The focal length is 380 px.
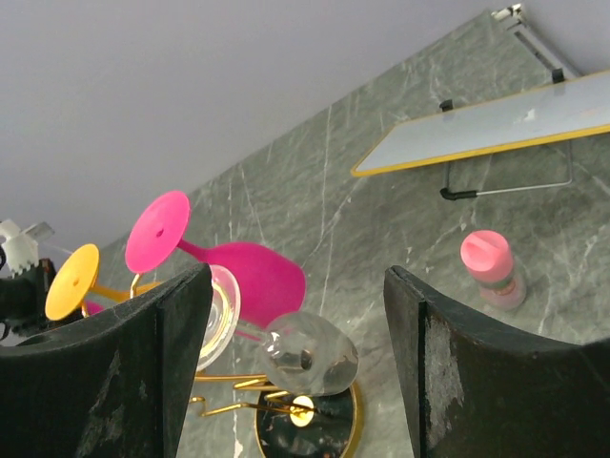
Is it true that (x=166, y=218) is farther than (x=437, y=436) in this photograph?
Yes

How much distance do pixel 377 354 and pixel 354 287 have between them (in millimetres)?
102

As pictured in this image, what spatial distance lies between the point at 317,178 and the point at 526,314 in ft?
1.327

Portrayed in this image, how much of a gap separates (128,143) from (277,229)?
14.75 inches

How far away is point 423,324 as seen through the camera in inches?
3.87

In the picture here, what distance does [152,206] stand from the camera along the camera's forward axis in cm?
33.1

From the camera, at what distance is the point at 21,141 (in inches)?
28.66

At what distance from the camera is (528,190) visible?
47.2 cm

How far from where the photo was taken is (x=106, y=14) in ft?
1.877

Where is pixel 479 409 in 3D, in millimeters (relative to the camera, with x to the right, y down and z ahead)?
(30, 33, 67)

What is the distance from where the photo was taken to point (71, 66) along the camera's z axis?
2.056 feet

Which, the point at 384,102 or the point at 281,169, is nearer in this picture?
the point at 384,102

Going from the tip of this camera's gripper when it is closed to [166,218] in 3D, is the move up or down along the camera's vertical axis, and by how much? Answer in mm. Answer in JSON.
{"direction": "up", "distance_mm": 23}

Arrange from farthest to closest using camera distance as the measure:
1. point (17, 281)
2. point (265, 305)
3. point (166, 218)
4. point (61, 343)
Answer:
point (17, 281) → point (265, 305) → point (166, 218) → point (61, 343)

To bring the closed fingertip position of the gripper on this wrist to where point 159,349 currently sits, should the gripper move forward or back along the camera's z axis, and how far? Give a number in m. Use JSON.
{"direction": "back", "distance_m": 0.049}

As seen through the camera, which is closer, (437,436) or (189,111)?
(437,436)

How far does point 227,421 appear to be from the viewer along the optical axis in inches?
21.85

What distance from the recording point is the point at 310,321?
0.323 metres

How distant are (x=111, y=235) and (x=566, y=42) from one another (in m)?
1.062

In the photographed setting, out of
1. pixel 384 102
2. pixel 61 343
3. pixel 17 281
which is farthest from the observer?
pixel 384 102

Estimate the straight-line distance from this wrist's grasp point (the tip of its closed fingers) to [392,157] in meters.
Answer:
0.336

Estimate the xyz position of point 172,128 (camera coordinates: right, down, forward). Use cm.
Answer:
(-28.5, -19.9, 75.9)

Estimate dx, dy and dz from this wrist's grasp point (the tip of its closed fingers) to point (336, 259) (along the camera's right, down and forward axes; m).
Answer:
(0.042, 0.034, 0.436)

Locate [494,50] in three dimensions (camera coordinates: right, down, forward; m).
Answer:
(0.298, -0.288, 0.607)

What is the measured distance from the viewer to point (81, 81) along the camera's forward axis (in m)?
0.651

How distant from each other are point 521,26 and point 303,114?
0.414 metres

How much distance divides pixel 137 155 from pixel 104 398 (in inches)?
32.29
